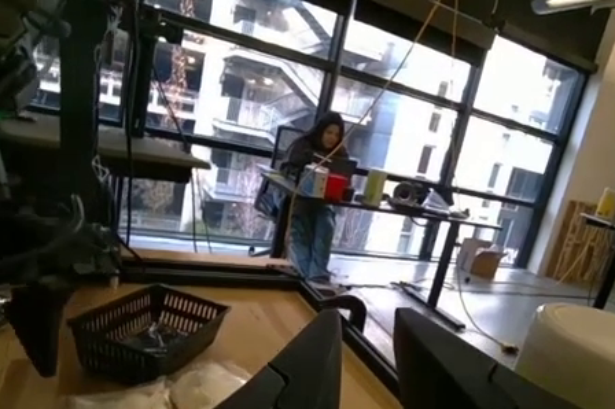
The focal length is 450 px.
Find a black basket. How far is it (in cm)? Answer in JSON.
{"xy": [187, 316], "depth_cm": 57.0}
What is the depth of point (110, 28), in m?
0.546
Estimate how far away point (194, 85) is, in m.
3.237
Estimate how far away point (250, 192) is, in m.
3.567
